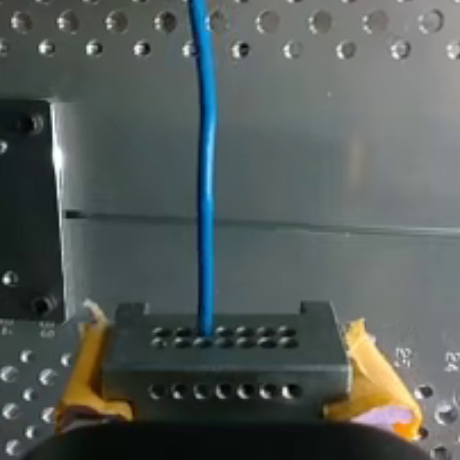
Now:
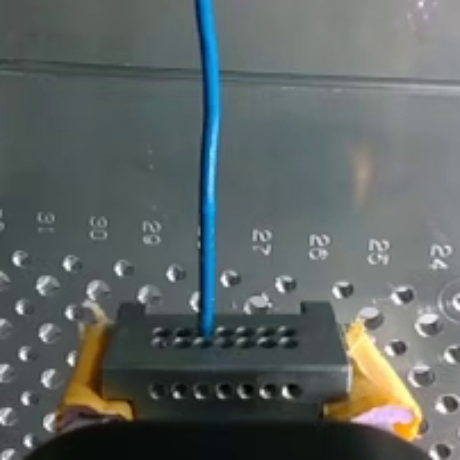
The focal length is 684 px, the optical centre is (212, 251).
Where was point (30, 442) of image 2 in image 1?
out of view
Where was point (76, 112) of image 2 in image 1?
[158, 250]
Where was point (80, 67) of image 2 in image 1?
[162, 216]
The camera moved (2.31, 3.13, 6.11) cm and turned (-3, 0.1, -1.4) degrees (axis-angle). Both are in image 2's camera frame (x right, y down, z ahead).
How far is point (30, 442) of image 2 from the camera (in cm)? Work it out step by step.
In image 1: out of view, so can't triangulate
Depth by eye: about 28.6 cm
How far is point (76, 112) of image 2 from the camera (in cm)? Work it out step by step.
In image 1: (158, 250)
Lens distortion: small
With the camera's turn undone = (158, 250) rotated by (3, -0.1, 1.4) degrees = (157, 213)
Shift in y = 213 - 112 = 101 px
Pixels from centre = 213 - 251 = -38 px
Depth = (focal length * move down - pixels from centre * move ahead) / shift = (684 * 3.13 - (-38) * 6.11) / 101 = (2140.92 - (-232.18)) / 101 = 2373.1 / 101 = 23.5 cm
